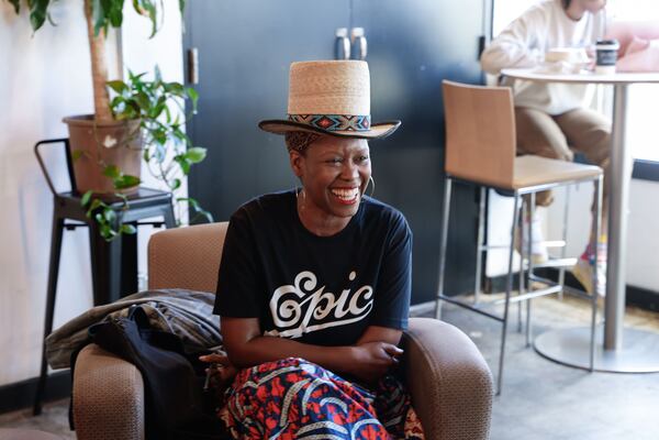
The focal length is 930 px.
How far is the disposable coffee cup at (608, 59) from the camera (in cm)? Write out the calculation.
Opposite edges: (607, 39), (607, 74)
Physical span: about 12.9 cm
Apparent span = 74 - 39 = 35 px
Distance from the camera = focal length * physical span / apparent span = 930 * 12.9 / 35 = 342.8 cm
